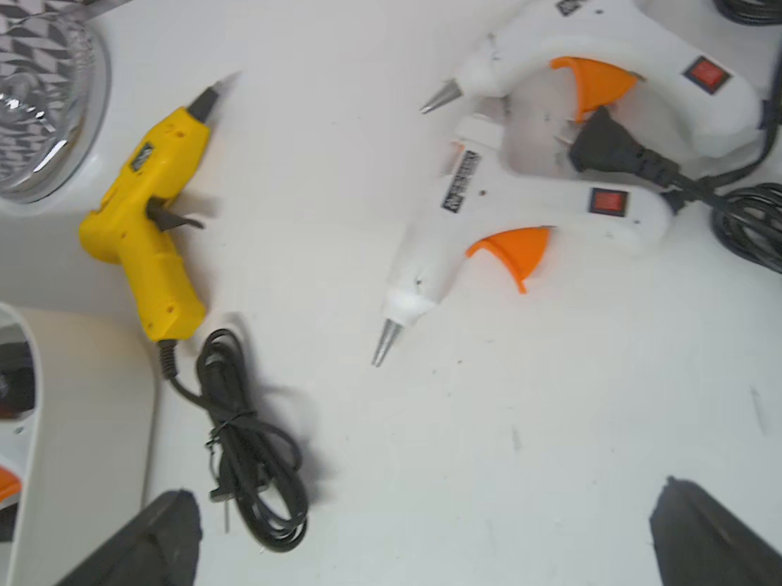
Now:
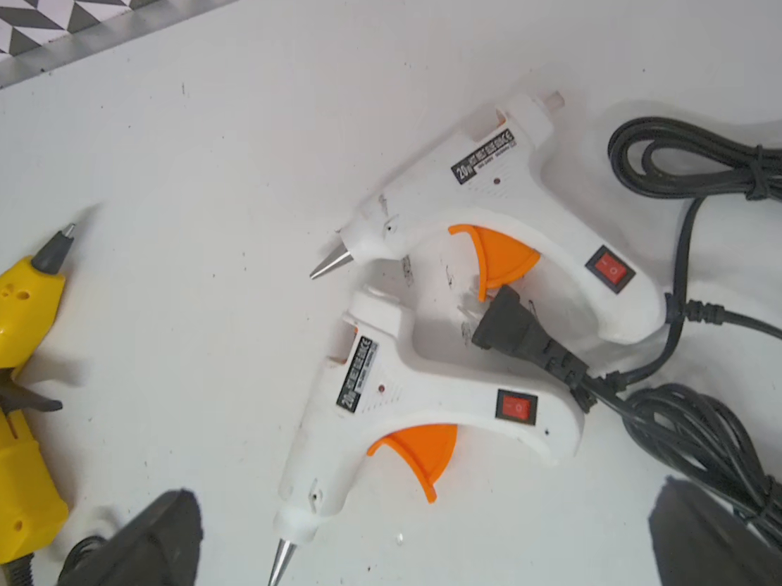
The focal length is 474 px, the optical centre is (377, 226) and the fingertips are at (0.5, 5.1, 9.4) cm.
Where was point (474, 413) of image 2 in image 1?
[568, 210]
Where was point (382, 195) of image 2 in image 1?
[490, 33]
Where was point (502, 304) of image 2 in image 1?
[597, 121]
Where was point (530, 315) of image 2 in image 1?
[624, 129]
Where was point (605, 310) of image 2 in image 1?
[699, 112]
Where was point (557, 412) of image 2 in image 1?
[648, 204]
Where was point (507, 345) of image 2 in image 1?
[601, 155]
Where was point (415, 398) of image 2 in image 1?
[513, 199]
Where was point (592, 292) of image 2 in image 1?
[687, 97]
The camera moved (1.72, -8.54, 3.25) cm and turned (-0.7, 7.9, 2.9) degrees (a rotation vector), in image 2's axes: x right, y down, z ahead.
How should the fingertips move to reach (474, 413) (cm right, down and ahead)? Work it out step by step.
Match in image 1: (568, 210)
Lens distortion: small
Corrected for the turn = (568, 210) rotated by (0.7, -7.9, -2.9) degrees = (495, 197)
Shift in y = 197 - 413 = -216 px
Pixels from centre = 197 - 226 = -29 px
Depth = (focal length * move down - pixels from centre * move ahead) / shift = (474 * (-8.54) - (-29) * 3.25) / (-216) = (-4047.96 - (-94.25)) / (-216) = -3953.71 / (-216) = 18.3 cm
Right of the camera: about 3.7 cm
Down from the camera: about 6.7 cm
From the fingertips = (right, down, depth) - fingertips = (3.7, 6.7, 18.3) - (0.5, 5.1, 9.4) = (3.2, 1.6, 8.9) cm
Would the fingertips close on that exact spot? no
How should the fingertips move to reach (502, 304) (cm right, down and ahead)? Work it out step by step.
Match in image 1: (597, 121)
Lens distortion: small
Corrected for the turn = (597, 121) rotated by (0.7, -7.9, -2.9) degrees = (517, 112)
Shift in y = 112 - 304 = -192 px
Pixels from centre = 112 - 226 = -114 px
Depth = (focal length * move down - pixels from centre * move ahead) / shift = (474 * (-8.54) - (-114) * 3.25) / (-192) = (-4047.96 - (-370.5)) / (-192) = -3677.46 / (-192) = 19.2 cm
Right of the camera: about 5.0 cm
Down from the camera: about 2.9 cm
From the fingertips = (right, down, depth) - fingertips = (5.0, 2.9, 19.2) - (0.5, 5.1, 9.4) = (4.5, -2.2, 9.8) cm
Would the fingertips close on that exact spot? no
